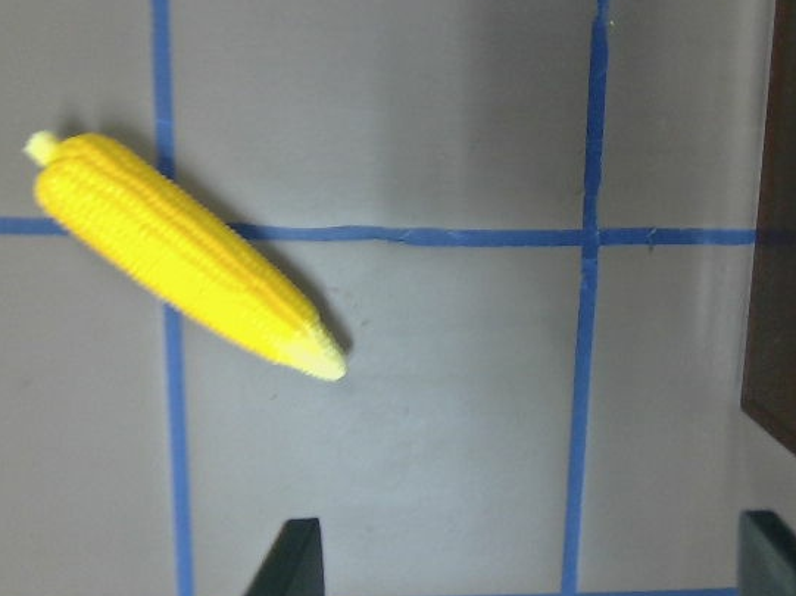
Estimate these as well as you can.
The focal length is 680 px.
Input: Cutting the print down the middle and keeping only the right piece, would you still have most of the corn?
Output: no
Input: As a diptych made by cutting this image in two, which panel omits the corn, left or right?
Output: right
